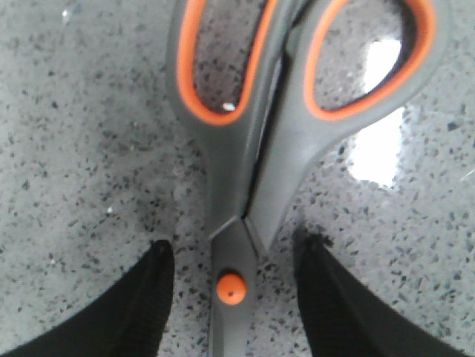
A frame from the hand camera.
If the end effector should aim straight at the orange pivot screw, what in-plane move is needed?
Left: 0.2 cm, down: 1.1 cm.

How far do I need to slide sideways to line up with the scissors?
Right: 0.5 cm.

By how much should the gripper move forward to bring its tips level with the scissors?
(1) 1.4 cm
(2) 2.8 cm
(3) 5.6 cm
(1) 1.4 cm

